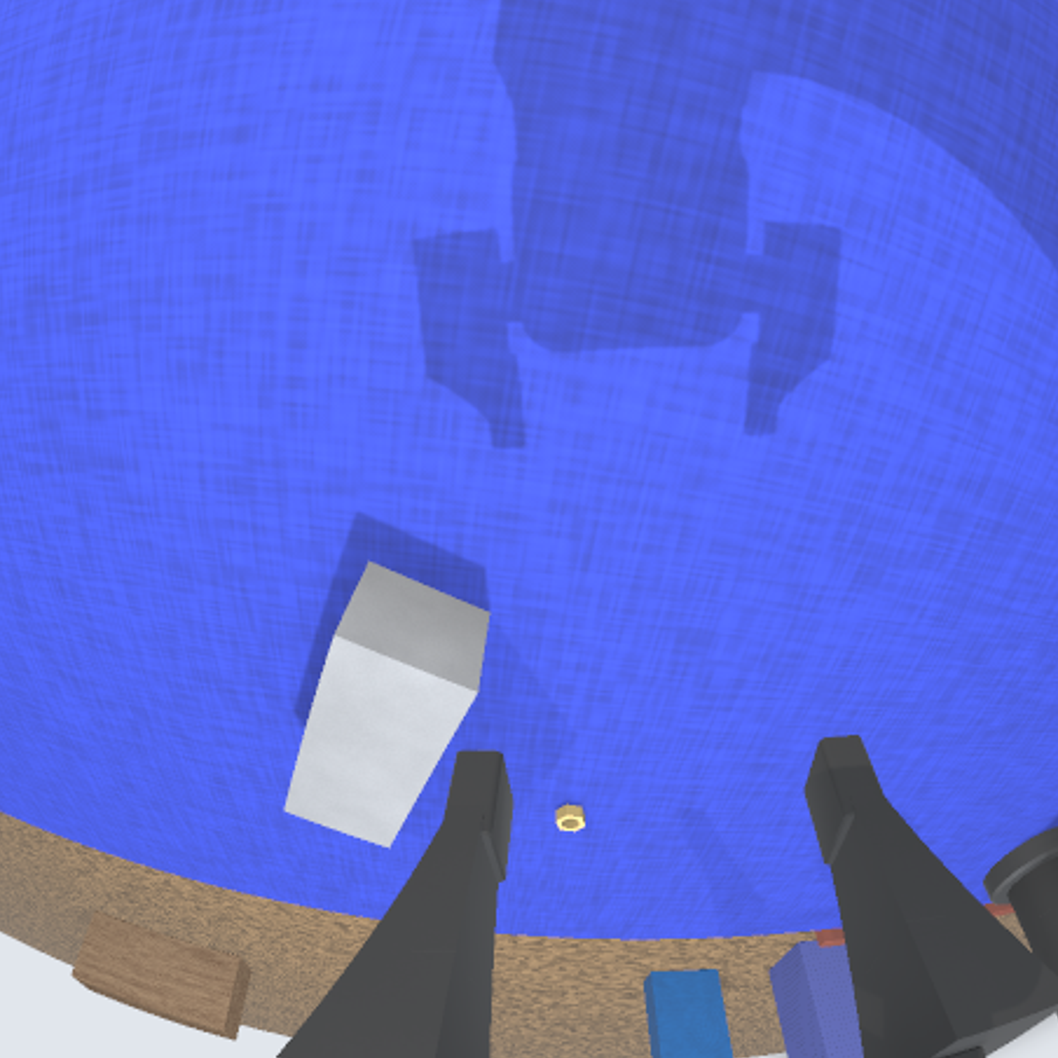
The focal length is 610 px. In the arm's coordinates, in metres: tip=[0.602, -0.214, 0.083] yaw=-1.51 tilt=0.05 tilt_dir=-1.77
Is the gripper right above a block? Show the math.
Block: at (387, 705)
Spot straight below the gripper: (624, 545)
Error right in the image ≈ -0.079 m
Error up in the image ≈ -0.028 m
Image right, in the arm's axes = (cos(yaw), sin(yaw)) = (cos(-1.51), sin(-1.51)) = (0.061, -0.998)
Image up, in the arm's axes = (-sin(yaw), cos(yaw)) = (0.998, 0.061)
Move = error right × image right + error up × image up = -0.079 × (0.061, -0.998) + (-0.028) × (0.998, 0.061) = (-0.033, 0.077) m
Target = tip + move = (0.602, -0.214) + (-0.033, 0.077) = (0.569, -0.137) m
Length of the move = √((-0.033)² + 0.077²) = 0.084 m
Lined up (within 0.02 m)? 0.084 ≥ 0.02, so no
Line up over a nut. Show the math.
Nut: at (569, 818)
Spot straight below the gripper: (624, 545)
Error right in the image ≈ -0.029 m
Error up in the image ≈ -0.142 m
Image right, in the arm's axes = (cos(yaw), sin(yaw)) = (cos(-1.51), sin(-1.51)) = (0.061, -0.998)
Image up, in the arm's axes = (-sin(yaw), cos(yaw)) = (0.998, 0.061)
Move = error right × image right + error up × image up = -0.029 × (0.061, -0.998) + (-0.142) × (0.998, 0.061) = (-0.143, 0.020) m
Target = tip + move = (0.602, -0.214) + (-0.143, 0.020) = (0.459, -0.194) m
Length of the move = √((-0.143)² + 0.020²) = 0.144 m
Already lined up (within 0.02 m)? 0.144 ≥ 0.02, so no
